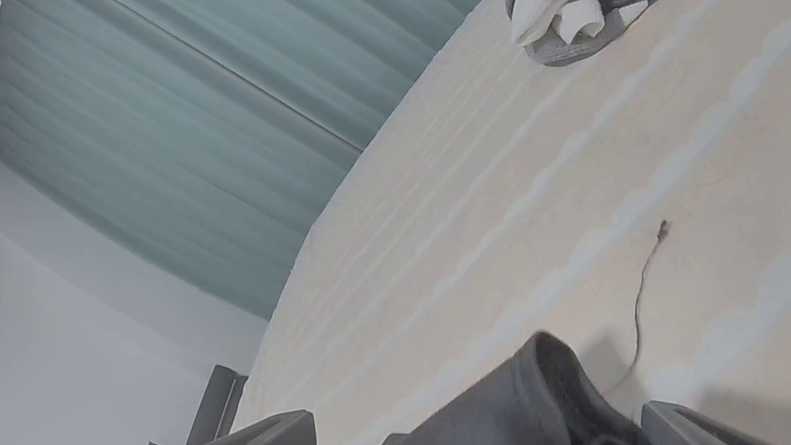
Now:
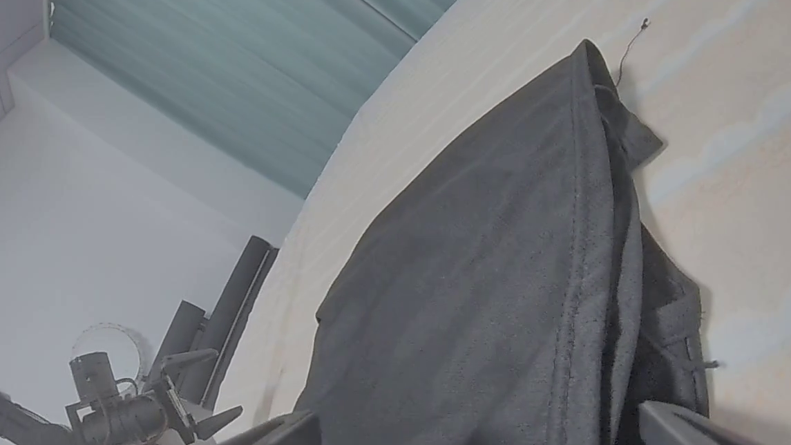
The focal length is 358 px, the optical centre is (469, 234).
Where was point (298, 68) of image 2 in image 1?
[244, 188]
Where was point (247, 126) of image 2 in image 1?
[199, 251]
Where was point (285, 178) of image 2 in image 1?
[244, 300]
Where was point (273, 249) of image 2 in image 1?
[241, 377]
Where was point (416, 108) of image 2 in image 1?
[359, 262]
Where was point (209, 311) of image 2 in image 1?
out of view
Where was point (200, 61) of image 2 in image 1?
[145, 187]
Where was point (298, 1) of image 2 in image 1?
[236, 121]
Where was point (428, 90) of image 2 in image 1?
[370, 240]
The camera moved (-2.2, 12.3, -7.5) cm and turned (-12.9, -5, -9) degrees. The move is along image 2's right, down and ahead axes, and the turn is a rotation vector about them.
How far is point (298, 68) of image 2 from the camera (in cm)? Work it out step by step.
Match in image 1: (244, 188)
Lens distortion: too large to triangulate
Depth ≈ 180.3 cm
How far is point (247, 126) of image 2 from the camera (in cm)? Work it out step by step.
Match in image 1: (199, 251)
Lens distortion: too large to triangulate
Depth ≈ 215.0 cm
